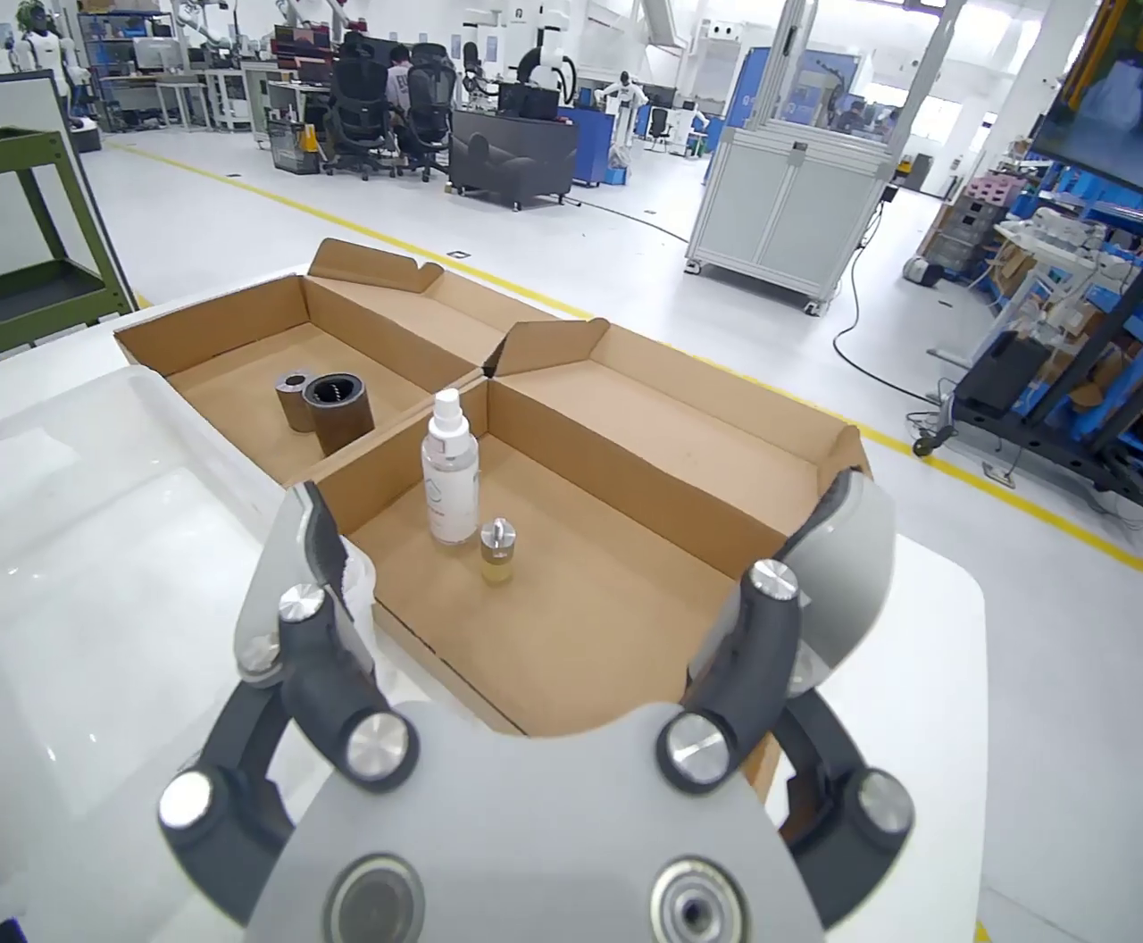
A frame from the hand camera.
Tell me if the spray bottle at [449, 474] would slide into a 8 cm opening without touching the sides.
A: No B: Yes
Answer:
B: Yes
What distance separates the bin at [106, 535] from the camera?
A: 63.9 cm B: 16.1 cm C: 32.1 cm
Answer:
C: 32.1 cm
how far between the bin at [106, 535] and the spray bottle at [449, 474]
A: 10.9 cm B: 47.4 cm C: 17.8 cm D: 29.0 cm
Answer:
D: 29.0 cm
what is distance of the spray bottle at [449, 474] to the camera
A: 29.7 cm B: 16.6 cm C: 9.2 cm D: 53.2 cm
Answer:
A: 29.7 cm
